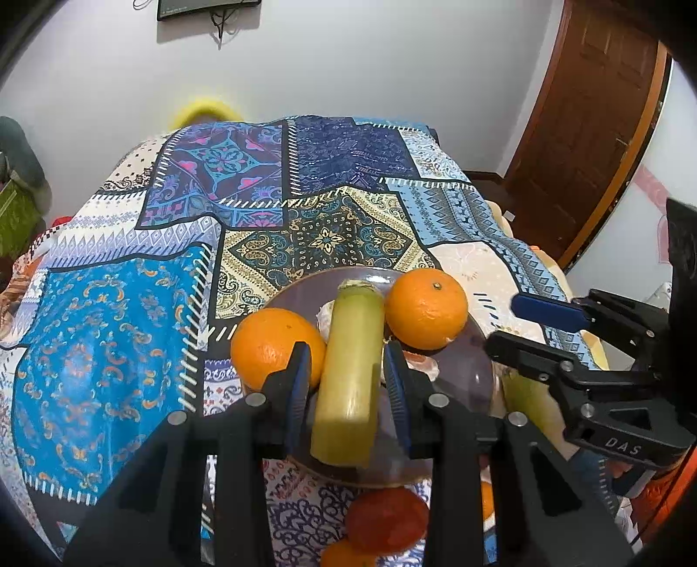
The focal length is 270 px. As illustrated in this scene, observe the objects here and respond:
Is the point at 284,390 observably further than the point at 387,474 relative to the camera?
No

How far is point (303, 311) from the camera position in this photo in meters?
0.217

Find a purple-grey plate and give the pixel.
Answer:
(473,371)

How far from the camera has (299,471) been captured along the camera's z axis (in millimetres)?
139

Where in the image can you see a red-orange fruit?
[388,519]

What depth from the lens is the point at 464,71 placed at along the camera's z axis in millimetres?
1074

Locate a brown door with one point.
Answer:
[584,131]

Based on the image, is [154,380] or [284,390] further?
[154,380]

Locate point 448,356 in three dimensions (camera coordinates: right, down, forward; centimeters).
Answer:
(8.2, 6.3, 20.8)

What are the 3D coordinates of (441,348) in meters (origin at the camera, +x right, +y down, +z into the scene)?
(0.078, 0.057, 0.213)

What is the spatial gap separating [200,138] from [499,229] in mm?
510

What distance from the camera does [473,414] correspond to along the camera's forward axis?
68 millimetres

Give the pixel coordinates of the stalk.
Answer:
(350,378)

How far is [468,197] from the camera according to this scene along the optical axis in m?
0.400

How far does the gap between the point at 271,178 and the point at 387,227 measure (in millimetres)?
178

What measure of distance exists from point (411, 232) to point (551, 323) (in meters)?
0.221

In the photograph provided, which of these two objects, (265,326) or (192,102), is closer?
(265,326)

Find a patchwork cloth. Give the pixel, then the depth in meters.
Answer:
[323,236], 0.288 meters

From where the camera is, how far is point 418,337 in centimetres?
18.9

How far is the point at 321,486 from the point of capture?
0.444 feet

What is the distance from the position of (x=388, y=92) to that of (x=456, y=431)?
1.423 metres

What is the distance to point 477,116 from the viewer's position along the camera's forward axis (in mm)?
1364
